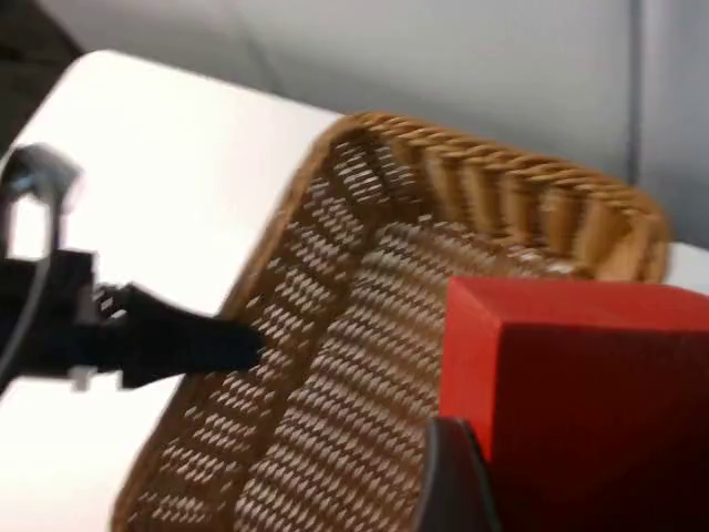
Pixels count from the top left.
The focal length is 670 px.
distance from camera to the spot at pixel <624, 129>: 50.8 centimetres
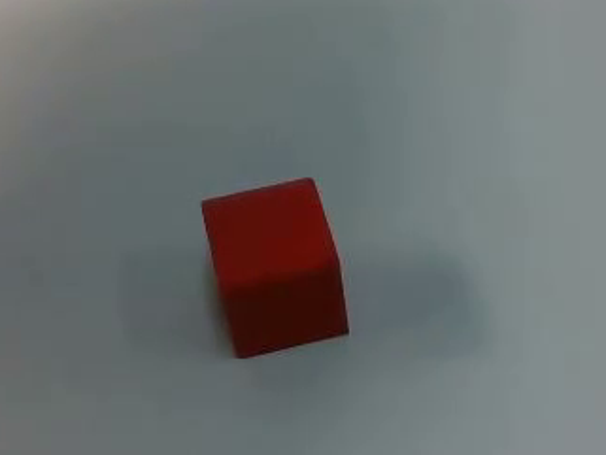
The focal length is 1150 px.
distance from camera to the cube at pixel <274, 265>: 45.9 centimetres
